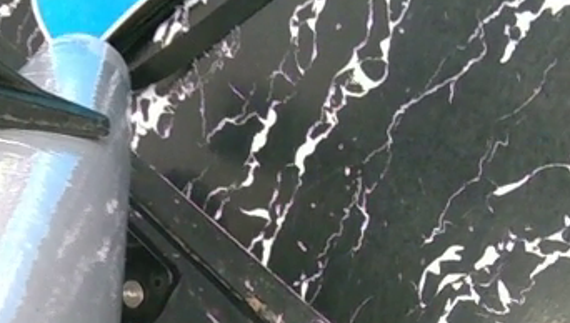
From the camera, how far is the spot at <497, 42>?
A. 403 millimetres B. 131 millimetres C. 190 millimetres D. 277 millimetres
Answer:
A. 403 millimetres
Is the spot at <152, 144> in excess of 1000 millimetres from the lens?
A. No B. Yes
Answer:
A. No
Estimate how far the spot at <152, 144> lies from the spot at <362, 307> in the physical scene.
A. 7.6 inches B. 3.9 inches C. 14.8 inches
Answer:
A. 7.6 inches
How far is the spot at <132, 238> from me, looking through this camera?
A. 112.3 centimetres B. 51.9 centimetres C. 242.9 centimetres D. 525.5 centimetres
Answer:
B. 51.9 centimetres
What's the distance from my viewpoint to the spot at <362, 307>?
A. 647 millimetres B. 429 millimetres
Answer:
B. 429 millimetres
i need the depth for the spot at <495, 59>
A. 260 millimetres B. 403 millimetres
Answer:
B. 403 millimetres
